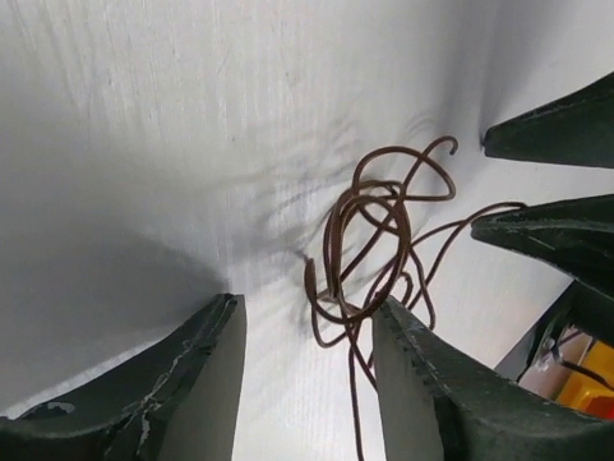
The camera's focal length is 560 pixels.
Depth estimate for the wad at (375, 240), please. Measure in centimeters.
~20 cm.
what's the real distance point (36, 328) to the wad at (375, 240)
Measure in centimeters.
~12 cm.
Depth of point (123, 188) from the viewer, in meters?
~0.11 m.
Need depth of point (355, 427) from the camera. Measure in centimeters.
~27 cm.
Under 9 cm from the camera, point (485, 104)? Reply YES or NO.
NO.
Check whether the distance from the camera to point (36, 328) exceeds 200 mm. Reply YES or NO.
NO.
